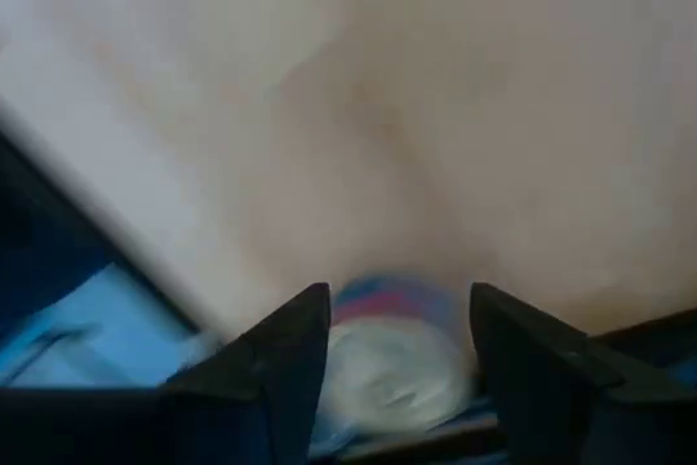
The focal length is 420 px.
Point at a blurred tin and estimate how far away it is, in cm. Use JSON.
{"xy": [389, 355], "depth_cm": 21.3}
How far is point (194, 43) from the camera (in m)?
0.186
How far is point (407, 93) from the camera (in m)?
0.183
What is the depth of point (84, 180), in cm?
23.6
